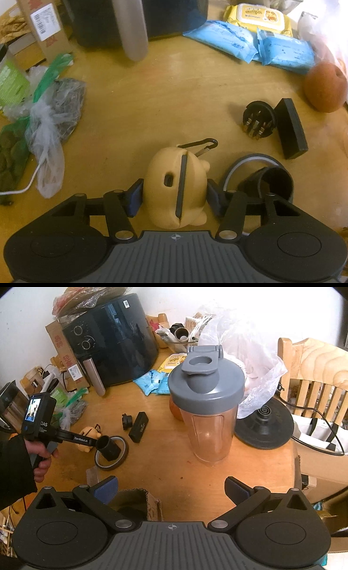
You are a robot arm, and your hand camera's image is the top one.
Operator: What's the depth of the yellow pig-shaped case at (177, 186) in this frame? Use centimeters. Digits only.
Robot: 11.6
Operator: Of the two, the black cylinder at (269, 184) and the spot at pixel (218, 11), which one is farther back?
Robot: spot at pixel (218, 11)
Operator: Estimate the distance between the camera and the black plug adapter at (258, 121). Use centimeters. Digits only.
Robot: 17.2
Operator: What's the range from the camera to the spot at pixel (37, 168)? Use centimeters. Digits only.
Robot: 17.5
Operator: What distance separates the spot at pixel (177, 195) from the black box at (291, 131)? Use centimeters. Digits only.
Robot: 14.4
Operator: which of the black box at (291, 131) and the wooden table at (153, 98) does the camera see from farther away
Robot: wooden table
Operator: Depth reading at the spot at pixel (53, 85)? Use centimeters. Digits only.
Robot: 20.7
